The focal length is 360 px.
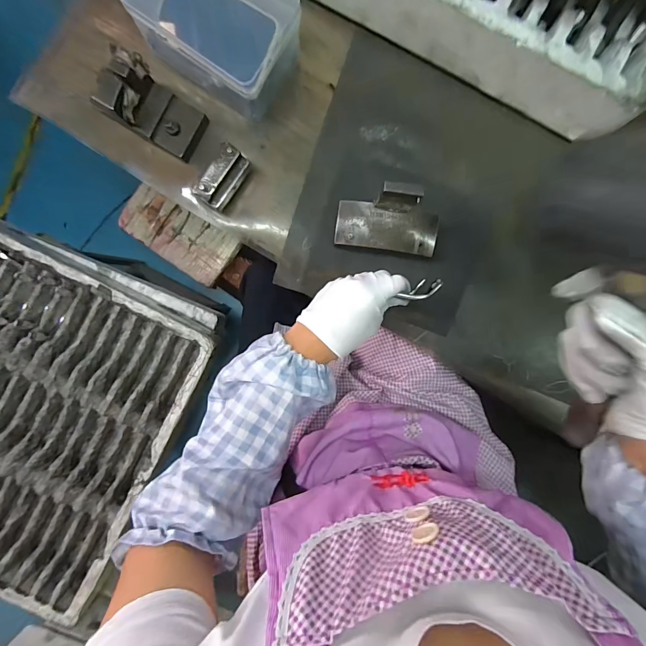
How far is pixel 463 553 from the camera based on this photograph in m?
0.220

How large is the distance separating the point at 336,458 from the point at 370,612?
225 mm

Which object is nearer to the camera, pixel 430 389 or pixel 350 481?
pixel 350 481

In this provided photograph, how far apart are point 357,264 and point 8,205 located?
1465 millimetres

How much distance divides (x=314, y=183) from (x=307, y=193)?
0.016 meters

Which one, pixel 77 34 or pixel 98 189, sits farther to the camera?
pixel 98 189

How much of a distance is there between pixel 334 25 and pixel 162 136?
261mm

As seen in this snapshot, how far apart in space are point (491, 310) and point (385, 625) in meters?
0.373

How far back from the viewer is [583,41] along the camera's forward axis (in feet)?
1.241

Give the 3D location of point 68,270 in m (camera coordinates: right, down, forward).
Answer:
(-0.430, -0.089, 0.601)

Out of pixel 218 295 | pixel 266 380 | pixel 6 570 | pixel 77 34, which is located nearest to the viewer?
pixel 266 380

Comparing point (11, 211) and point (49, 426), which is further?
point (11, 211)

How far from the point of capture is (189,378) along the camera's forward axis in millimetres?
601

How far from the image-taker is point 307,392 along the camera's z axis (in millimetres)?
336

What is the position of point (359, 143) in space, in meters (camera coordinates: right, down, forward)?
(0.047, -0.232, 0.459)

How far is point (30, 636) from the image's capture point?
56.5 cm

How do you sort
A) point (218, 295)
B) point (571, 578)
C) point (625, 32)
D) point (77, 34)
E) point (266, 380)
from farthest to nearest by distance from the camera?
point (218, 295) > point (77, 34) > point (625, 32) > point (266, 380) > point (571, 578)

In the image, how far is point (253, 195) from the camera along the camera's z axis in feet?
1.534

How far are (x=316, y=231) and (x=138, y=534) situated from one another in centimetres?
37.4

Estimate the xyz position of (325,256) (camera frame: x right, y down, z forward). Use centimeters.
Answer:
(0.3, -8.7, 46.6)

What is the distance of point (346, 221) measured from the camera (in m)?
0.417

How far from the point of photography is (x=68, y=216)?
1.262 m

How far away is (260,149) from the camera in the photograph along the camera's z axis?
1.512 feet
